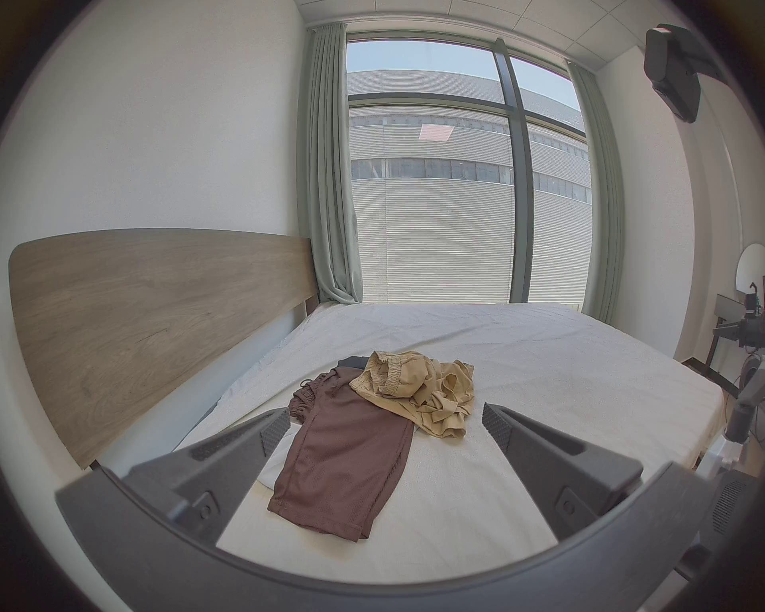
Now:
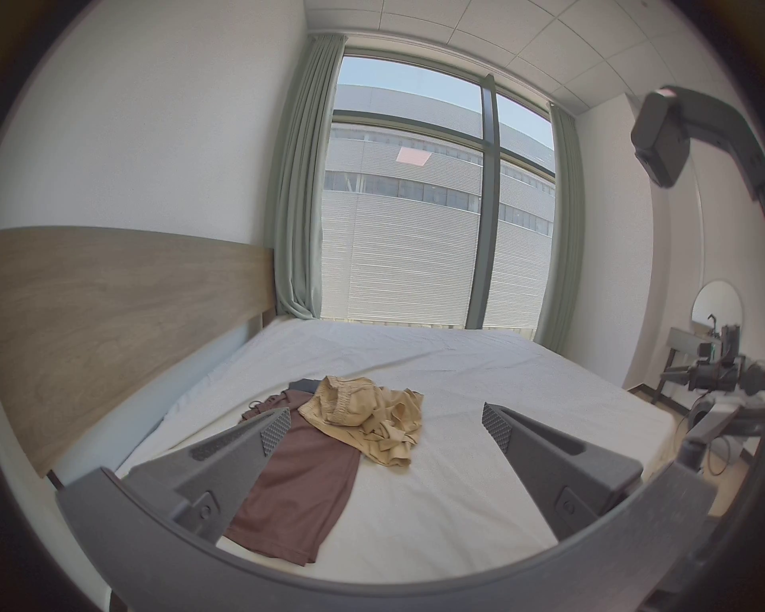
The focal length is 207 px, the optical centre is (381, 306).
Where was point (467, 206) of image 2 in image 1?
[498, 178]
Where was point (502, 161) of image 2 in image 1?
[529, 126]
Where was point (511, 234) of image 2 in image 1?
[548, 203]
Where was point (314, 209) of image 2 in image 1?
[345, 195]
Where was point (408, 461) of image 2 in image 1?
[462, 432]
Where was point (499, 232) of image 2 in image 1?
[537, 199]
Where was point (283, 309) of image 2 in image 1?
[326, 296]
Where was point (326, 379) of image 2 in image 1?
[375, 354]
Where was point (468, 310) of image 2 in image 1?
[511, 286]
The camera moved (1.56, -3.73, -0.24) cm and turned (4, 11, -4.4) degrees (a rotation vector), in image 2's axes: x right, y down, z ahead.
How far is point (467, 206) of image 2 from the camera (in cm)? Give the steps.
Same point in image 1: (498, 178)
Lens distortion: too large to triangulate
Depth by eye ≈ 160.6 cm
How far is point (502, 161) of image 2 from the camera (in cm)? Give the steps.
Same point in image 1: (529, 126)
Lens distortion: too large to triangulate
Depth by eye ≈ 151.4 cm
